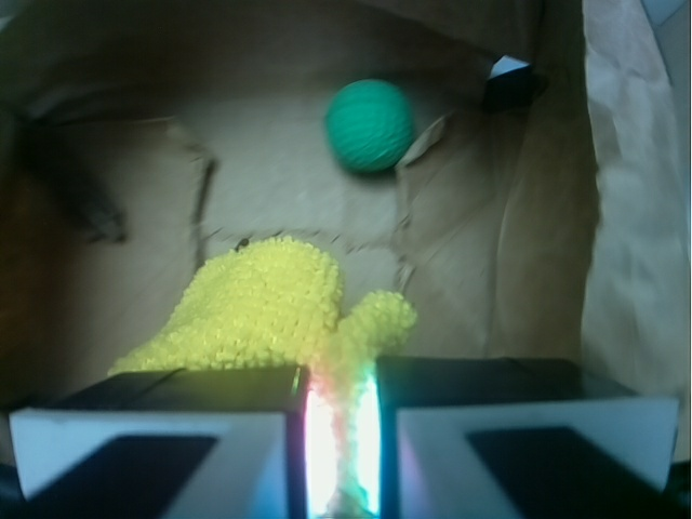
| lens-to-point at [354, 105] distance | 145 mm |
| depth at the point at [619, 181] | 64 mm |
| the point at [209, 61] depth estimate | 164 mm |
